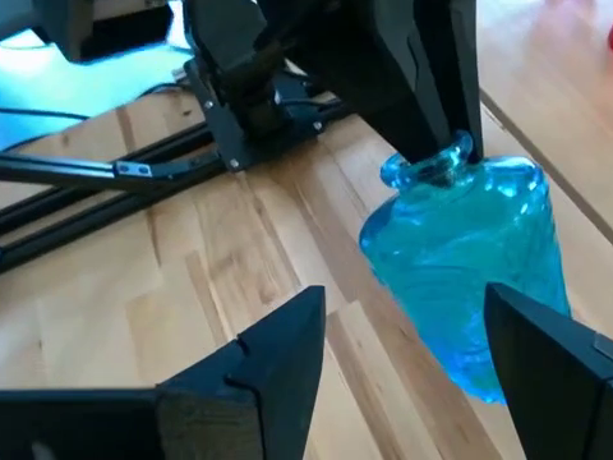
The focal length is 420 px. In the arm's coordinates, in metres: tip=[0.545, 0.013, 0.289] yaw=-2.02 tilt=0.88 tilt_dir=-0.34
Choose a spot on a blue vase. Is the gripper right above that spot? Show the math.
Blue vase: at (459, 234)
Where the gripper would land: (421, 416)
Error right in the picture ≈ 0.016 m
Error up in the picture ≈ 0.023 m
Picture right, in the arm's axes = (cos(yaw), sin(yaw)) = (cos(-2.02), sin(-2.02)) = (-0.434, -0.901)
Picture up, in the arm's axes = (-sin(yaw), cos(yaw)) = (0.901, -0.434)
Move = error right × picture right + error up × picture up = 0.016 × (-0.434, -0.901) + 0.023 × (0.901, -0.434) = (0.014, -0.024) m
Goal = tip + move = (0.545, 0.013) + (0.014, -0.024) = (0.559, -0.011) m
Distance to move = √(0.014² + (-0.024)²) = 0.028 m
Lined up (within 0.02 m)? 0.028 ≥ 0.02, so no
